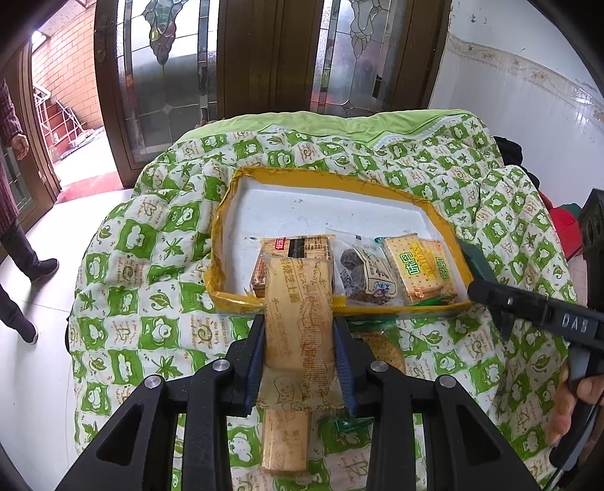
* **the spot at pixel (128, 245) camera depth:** 195 millimeters.
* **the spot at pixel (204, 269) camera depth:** 227 millimeters.
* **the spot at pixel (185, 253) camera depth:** 225 millimeters.
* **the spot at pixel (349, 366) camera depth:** 79 millimeters.
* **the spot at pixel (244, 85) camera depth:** 763 millimeters.
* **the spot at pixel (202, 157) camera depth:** 334 millimeters.
